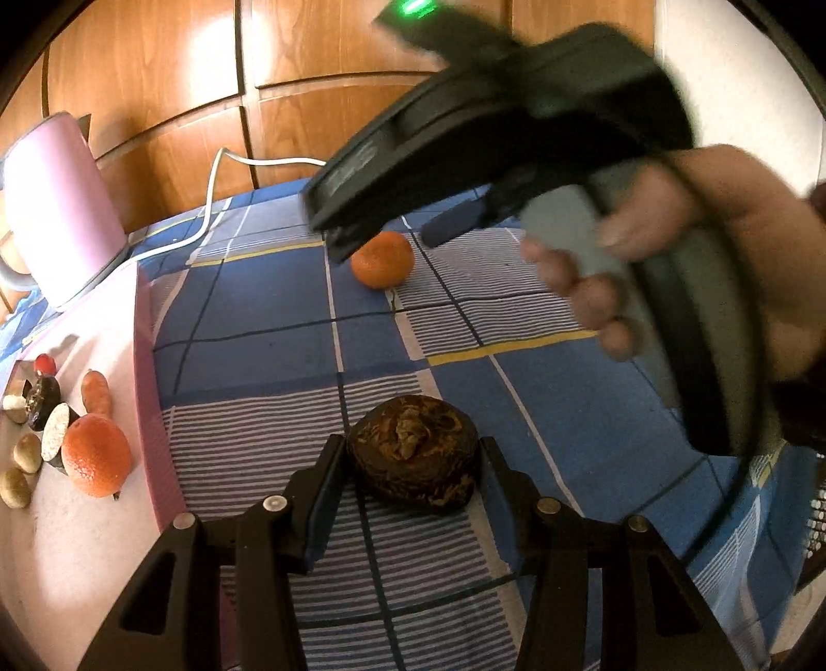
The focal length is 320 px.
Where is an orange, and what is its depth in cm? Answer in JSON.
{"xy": [383, 258], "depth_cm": 18.4}
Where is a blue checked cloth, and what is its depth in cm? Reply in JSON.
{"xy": [258, 309], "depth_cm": 18.8}
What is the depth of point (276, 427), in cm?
12.9
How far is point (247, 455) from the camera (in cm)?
11.8
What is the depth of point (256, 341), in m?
0.167
